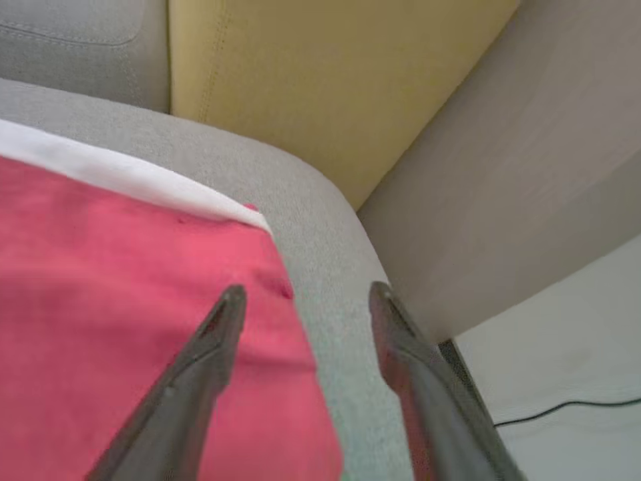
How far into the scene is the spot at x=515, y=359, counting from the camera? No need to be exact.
About 58cm.

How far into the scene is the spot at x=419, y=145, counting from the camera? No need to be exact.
About 50cm.

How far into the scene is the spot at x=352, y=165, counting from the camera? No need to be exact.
About 44cm.

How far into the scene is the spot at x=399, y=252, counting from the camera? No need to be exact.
About 53cm.

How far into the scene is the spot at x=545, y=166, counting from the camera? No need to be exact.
About 37cm.

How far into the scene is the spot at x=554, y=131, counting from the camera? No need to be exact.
About 36cm.

